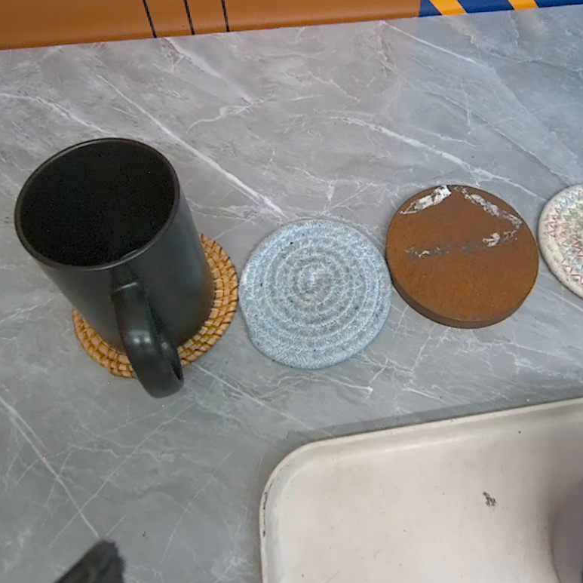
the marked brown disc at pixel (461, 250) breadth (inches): 4
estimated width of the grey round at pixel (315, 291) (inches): 4
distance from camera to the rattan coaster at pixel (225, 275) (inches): 14
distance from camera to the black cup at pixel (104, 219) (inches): 12
